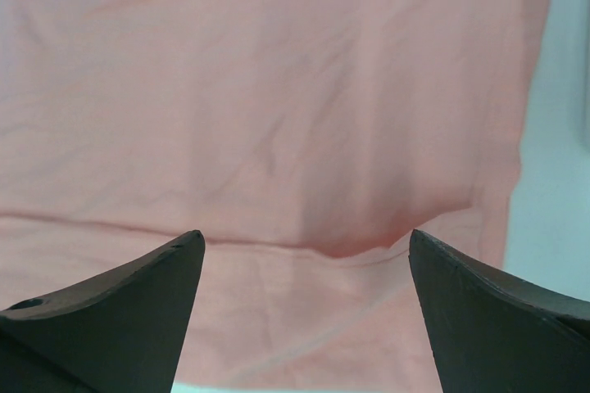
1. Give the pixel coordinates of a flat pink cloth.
(251,123)
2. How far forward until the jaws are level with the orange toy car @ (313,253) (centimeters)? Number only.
orange toy car not found
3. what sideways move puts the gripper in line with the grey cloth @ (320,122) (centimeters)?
no grey cloth in this image
